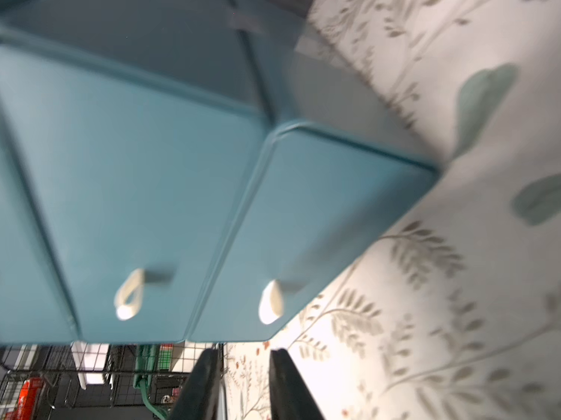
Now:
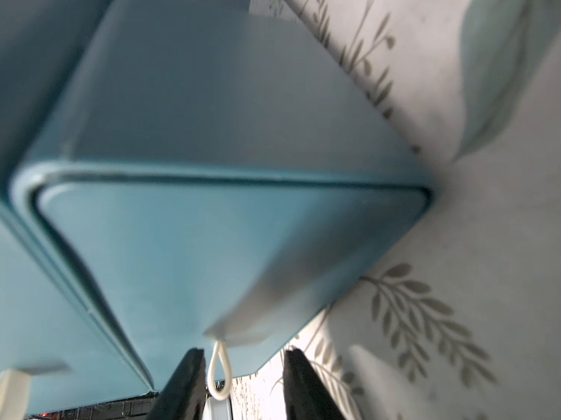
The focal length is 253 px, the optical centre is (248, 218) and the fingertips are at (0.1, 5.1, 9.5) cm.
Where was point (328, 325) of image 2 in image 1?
[353, 277]
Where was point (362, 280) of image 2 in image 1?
[384, 238]
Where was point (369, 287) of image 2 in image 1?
[389, 241]
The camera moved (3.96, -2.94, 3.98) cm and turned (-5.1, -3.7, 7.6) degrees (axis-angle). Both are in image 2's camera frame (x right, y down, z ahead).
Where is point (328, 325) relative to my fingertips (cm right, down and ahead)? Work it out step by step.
Match in image 1: (353, 277)
Lens distortion: small
Corrected for the turn = (353, 277) rotated by (5.1, 3.7, -7.6) degrees = (377, 240)
Shift in y = 240 - 325 = -85 px
Pixels from centre = 240 - 218 = 22 px
Depth = (focal length * move down - pixels from centre * move ahead) / shift = (253 * (-2.94) - 22 * 3.98) / (-85) = (-743.82 - 87.56) / (-85) = -831.38 / (-85) = 9.8 cm
Right of the camera ~ 3.1 cm
Down from the camera ~ 3.8 cm
From the fingertips = (right, down, depth) - fingertips = (3.1, 3.8, 9.8) - (0.1, 5.1, 9.5) = (3.0, -1.3, 0.3) cm
Is that point where the fingertips would close? maybe
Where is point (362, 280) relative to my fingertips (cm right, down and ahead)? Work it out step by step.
Match in image 1: (384, 238)
Lens distortion: small
Corrected for the turn = (384, 238) rotated by (5.1, 3.7, -7.6) degrees = (406, 196)
Shift in y = 196 - 280 = -84 px
Pixels from centre = 196 - 218 = -22 px
Depth = (focal length * move down - pixels from centre * move ahead) / shift = (253 * (-2.94) - (-22) * 3.98) / (-84) = (-743.82 - (-87.56)) / (-84) = -656.26 / (-84) = 7.8 cm
Right of the camera = (x - centre x) * depth / focal length = (362 - 248) * 7.8 / 253 = 3.5 cm
Down from the camera = (y - centre y) * depth / focal length = (280 - 218) * 7.8 / 253 = 1.9 cm
From the fingertips = (right, down, depth) - fingertips = (3.5, 1.9, 7.8) - (0.1, 5.1, 9.5) = (3.4, -3.2, -1.7) cm
Is that point where the fingertips would close? no
